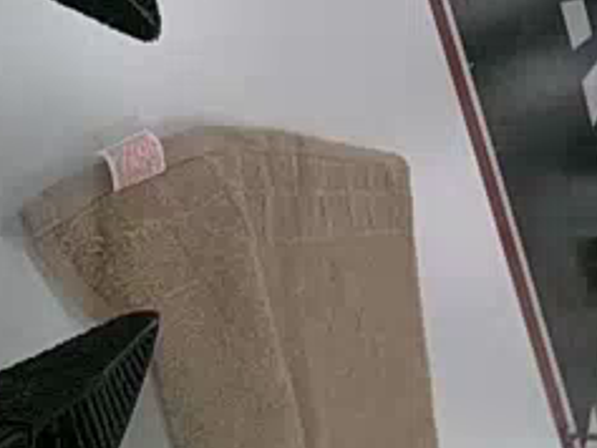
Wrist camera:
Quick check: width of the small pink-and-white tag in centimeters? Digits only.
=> 2.8
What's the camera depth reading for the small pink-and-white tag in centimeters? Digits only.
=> 26.9
